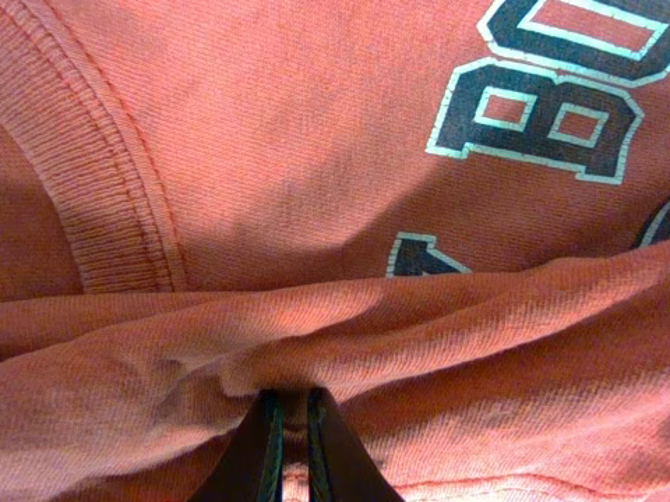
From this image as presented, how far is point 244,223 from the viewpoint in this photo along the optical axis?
9.1 centimetres

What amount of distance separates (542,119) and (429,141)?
2.6 cm

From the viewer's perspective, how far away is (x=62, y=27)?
0.076m

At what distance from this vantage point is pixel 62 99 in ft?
0.256

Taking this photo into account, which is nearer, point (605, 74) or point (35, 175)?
point (35, 175)

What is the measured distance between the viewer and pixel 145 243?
87mm

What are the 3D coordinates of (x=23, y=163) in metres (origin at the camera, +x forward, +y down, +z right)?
(0.081, -0.017, -0.060)

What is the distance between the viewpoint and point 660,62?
0.342ft

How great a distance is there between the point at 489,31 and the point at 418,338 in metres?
0.064

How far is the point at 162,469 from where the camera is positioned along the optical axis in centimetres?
9.3

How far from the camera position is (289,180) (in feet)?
0.297

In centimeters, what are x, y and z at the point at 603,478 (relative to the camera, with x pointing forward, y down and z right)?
(11.2, 5.4, 6.3)

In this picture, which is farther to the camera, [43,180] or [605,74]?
[605,74]

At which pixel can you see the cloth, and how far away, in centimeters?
(268,347), 9.0 centimeters

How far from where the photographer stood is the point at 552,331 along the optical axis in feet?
0.311

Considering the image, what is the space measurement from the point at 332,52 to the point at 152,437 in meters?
0.084

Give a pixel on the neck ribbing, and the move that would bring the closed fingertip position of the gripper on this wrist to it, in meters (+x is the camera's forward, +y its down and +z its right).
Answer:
[116, 181], offset (-0.012, -0.047, -0.032)
